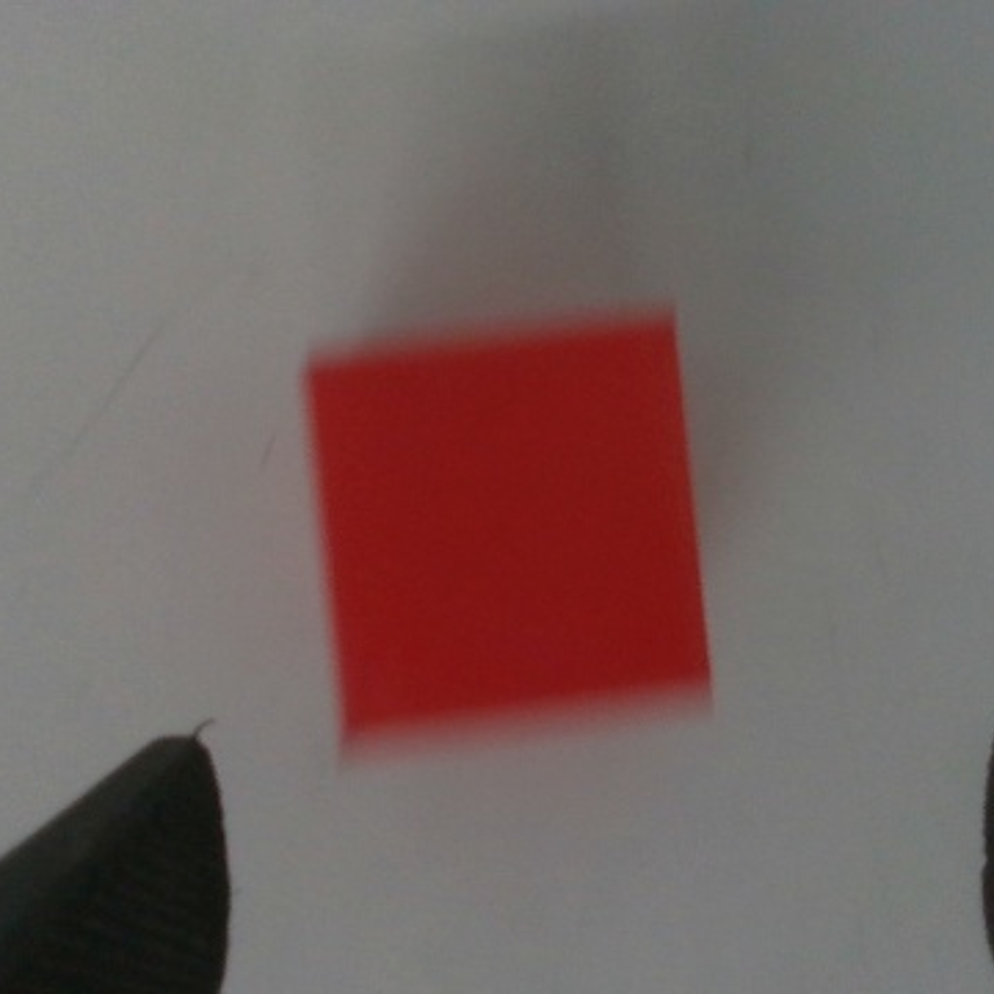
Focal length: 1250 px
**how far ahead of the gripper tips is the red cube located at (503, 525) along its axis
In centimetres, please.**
4.9 cm

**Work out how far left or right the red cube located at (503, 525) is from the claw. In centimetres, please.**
1.2 cm to the left

